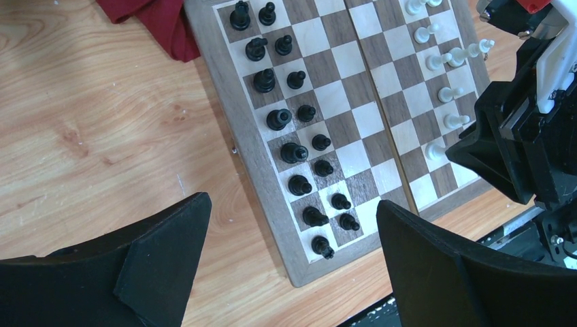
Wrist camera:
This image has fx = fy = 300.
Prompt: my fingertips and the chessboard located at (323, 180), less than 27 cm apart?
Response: yes

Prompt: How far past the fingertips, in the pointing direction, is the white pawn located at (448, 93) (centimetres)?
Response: Roughly 17.9 cm.

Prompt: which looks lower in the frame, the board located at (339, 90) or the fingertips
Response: In the frame, the fingertips appear lower than the board located at (339, 90).

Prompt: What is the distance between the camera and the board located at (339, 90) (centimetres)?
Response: Depth: 28.4 cm.

